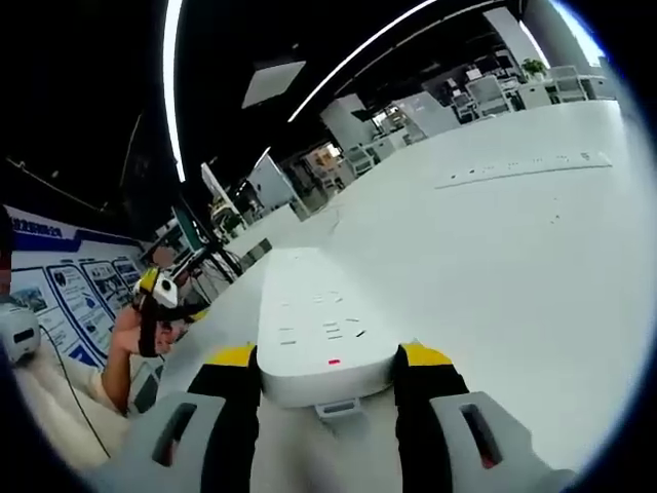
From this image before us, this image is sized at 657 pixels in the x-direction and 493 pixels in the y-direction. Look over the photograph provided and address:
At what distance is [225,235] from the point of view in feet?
10.403

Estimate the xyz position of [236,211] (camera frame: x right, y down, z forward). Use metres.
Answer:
(-1.485, -0.630, 3.248)

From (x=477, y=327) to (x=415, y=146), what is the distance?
0.845m

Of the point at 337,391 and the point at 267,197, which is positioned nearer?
the point at 337,391

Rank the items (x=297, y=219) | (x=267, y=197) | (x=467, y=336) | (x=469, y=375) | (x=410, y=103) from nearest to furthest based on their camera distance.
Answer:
1. (x=469, y=375)
2. (x=467, y=336)
3. (x=410, y=103)
4. (x=297, y=219)
5. (x=267, y=197)

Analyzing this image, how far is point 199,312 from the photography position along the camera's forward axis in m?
0.291

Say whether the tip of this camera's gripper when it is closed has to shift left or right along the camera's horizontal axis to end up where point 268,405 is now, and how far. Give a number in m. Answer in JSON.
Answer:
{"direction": "left", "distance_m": 0.060}

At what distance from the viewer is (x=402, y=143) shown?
3234 millimetres

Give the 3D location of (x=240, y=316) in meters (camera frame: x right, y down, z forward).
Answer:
(-0.147, 0.112, 0.331)

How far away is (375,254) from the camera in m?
0.253

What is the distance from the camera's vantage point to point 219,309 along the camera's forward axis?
1.436 ft

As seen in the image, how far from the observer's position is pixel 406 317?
0.479ft

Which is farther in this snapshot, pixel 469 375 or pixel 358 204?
pixel 358 204

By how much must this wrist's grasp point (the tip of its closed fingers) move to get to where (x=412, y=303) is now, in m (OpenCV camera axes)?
(0.053, -0.014, 0.026)

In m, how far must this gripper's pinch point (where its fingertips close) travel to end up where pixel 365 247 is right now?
0.170

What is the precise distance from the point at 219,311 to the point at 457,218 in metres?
0.477

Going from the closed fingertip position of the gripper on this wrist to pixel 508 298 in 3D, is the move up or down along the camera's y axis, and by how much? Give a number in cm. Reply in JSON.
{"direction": "up", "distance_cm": 2.5}

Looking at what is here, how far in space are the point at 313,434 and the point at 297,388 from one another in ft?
0.184

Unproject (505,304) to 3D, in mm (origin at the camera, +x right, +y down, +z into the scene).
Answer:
(109, 34, 97)

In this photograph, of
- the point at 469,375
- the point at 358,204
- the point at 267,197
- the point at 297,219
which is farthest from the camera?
the point at 267,197

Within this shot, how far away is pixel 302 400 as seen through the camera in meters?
0.084

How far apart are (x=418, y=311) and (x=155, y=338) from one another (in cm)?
38.8

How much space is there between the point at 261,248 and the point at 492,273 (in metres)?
2.006

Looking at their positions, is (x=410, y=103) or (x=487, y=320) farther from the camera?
(x=410, y=103)

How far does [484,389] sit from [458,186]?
10.89 inches

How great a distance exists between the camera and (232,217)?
122.82 inches

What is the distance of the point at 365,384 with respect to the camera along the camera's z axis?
0.282 ft
